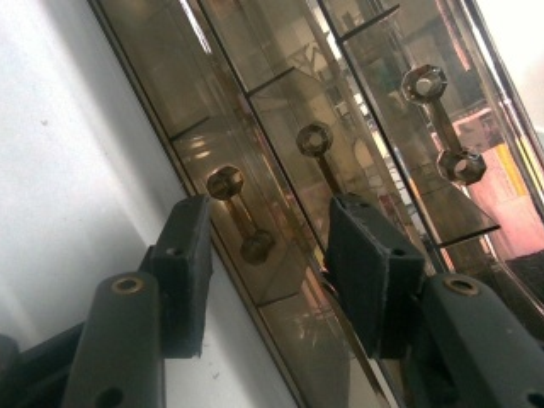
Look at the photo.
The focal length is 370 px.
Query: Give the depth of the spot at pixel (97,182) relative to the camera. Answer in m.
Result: Estimated at 0.099 m.
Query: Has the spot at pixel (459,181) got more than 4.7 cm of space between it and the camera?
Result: yep
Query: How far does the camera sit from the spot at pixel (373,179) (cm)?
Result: Approximately 11.9 cm.
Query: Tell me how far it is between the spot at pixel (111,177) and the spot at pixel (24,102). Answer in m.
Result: Approximately 0.029 m.
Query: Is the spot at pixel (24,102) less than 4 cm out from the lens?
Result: nope
